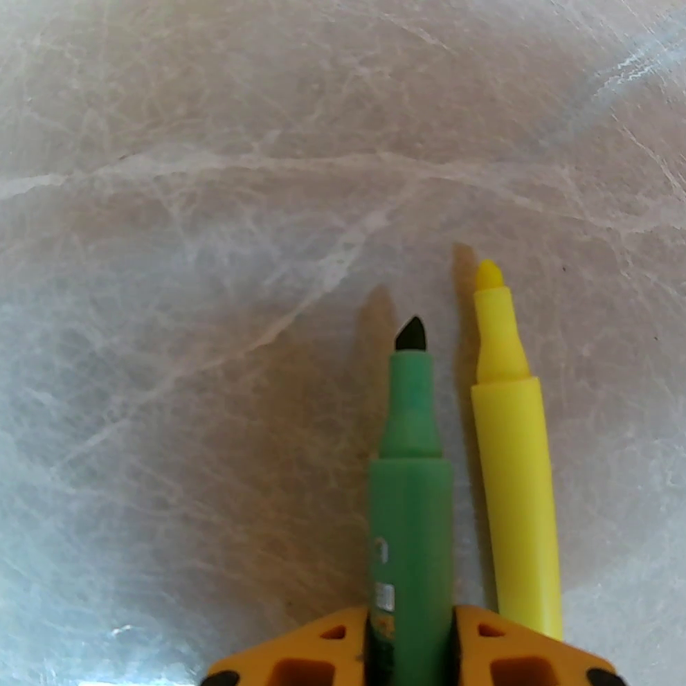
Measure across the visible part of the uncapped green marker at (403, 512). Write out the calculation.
Physical span ≈ 1.4 cm
Opposite edges: (369, 512), (452, 512)
Span in the image = 452 - 369 = 83 px
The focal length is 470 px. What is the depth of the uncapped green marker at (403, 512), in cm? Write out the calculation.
Distance = focal length * physical span / span in the image = 470 * 1.4 / 83 = 7.9 cm
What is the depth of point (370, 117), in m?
0.098
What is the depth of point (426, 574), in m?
0.074
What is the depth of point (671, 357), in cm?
12.5
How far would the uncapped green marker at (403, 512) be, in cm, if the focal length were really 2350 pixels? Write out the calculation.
Distance = focal length * physical span / span in the image = 2350 * 1.4 / 83 = 39.6 cm
